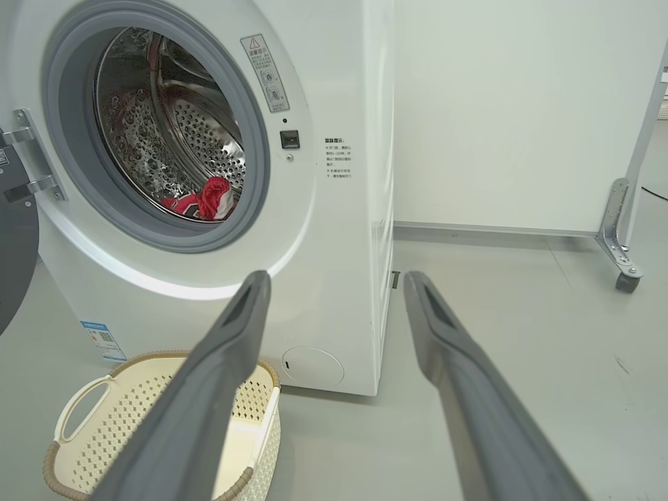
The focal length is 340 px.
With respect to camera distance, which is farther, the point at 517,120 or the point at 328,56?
the point at 517,120

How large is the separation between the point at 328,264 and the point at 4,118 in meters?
0.477

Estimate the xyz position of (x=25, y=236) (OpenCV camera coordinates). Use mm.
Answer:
(-424, -19, 442)

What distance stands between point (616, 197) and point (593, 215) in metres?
0.065

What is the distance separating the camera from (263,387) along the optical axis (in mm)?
518

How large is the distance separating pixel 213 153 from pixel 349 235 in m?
0.518

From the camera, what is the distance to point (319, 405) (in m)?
0.590

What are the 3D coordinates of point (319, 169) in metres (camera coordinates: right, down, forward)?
(-0.017, -0.090, 0.376)

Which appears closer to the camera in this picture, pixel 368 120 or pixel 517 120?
pixel 368 120

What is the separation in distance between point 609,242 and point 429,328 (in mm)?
1069

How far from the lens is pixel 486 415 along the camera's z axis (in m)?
0.063

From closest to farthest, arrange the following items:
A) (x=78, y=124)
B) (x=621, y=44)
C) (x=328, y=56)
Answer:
(x=328, y=56)
(x=78, y=124)
(x=621, y=44)

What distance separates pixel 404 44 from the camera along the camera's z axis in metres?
0.767

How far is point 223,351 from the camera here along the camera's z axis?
0.239ft

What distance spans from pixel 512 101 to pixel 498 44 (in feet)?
0.415

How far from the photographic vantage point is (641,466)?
483 mm

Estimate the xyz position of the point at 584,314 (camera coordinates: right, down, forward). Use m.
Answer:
(0.551, 0.140, 0.758)

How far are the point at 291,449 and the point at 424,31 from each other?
0.865 m

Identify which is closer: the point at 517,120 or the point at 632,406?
the point at 632,406

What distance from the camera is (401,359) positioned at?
66.5cm

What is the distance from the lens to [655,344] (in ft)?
2.212

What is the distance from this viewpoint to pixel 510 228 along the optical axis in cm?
95.6

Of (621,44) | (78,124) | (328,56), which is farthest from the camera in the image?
(621,44)
